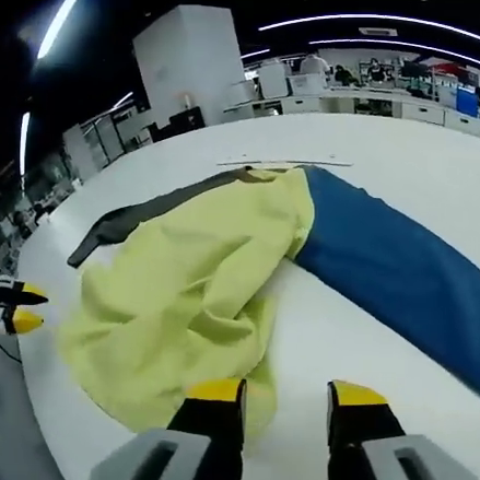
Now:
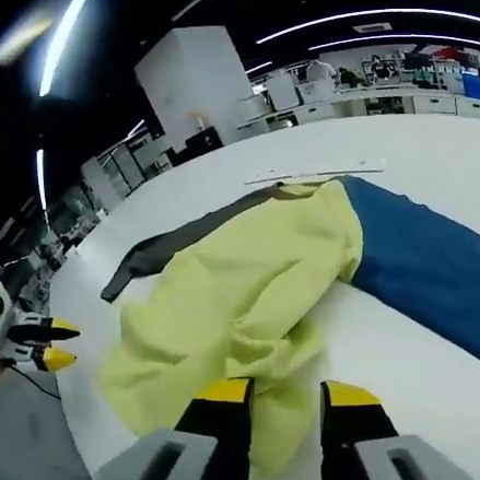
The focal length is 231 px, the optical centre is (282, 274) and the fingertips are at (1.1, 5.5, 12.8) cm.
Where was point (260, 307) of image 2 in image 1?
[216, 280]
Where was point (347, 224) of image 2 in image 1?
[301, 208]
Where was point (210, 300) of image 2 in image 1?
[168, 269]
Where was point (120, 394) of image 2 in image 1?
[76, 351]
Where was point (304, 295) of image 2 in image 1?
[256, 271]
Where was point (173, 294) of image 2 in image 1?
[134, 262]
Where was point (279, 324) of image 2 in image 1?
[233, 296]
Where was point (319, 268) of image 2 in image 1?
[270, 246]
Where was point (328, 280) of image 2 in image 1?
[277, 258]
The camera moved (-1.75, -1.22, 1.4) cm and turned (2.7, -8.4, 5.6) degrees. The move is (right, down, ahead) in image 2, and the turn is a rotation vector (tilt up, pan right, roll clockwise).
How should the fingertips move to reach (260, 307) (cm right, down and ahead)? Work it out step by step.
Same point in image 1: (216, 280)
Lens distortion: too large to triangulate
Depth ≈ 17.3 cm
Right of the camera = (x − centre x) × depth / focal length = (260 − 282) × 17.3 / 231 = -1.6 cm
Down from the camera = (y − centre y) × depth / focal length = (307 − 274) × 17.3 / 231 = 2.5 cm
Offset = (right, down, depth) − fingertips = (-1.6, 2.5, 17.3) − (1.1, 5.5, 12.8) = (-2.7, -3.0, 4.5) cm
Between the fingers? no
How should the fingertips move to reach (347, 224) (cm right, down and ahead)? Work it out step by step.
Same point in image 1: (301, 208)
Lens distortion: too large to triangulate
Depth ≈ 23.3 cm
Right of the camera ≈ 6.8 cm
Down from the camera ≈ -5.2 cm
Offset = (right, down, depth) − fingertips = (6.8, -5.2, 23.3) − (1.1, 5.5, 12.8) = (5.7, -10.7, 10.5) cm
Between the fingers? no
